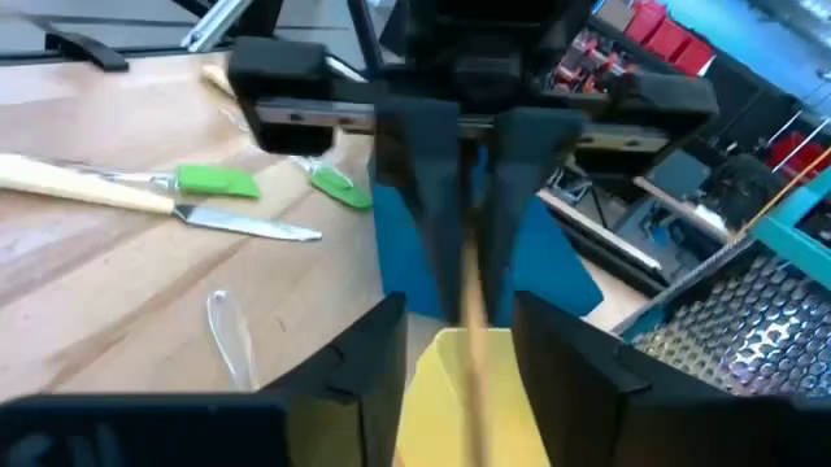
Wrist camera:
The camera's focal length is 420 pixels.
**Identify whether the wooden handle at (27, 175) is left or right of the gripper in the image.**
left

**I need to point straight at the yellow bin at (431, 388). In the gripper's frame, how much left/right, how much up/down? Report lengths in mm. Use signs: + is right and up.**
(-3, -95)

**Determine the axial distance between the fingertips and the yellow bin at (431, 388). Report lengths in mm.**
81

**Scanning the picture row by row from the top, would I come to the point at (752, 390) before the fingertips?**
no

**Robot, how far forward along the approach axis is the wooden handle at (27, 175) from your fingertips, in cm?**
14.3

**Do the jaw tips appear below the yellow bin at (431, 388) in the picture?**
no

